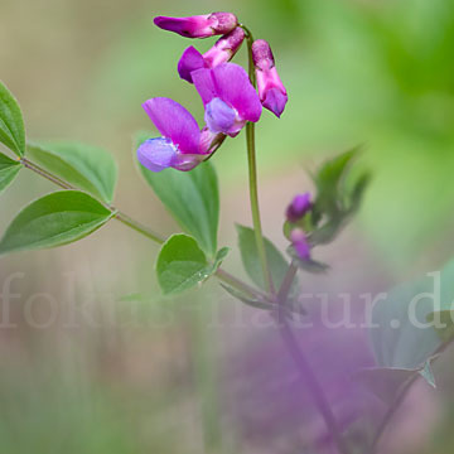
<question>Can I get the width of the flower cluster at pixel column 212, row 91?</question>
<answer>~0.03 m.</answer>
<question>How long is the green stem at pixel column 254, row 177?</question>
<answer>~0.05 m.</answer>
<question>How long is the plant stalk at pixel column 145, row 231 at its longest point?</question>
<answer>~0.06 m.</answer>
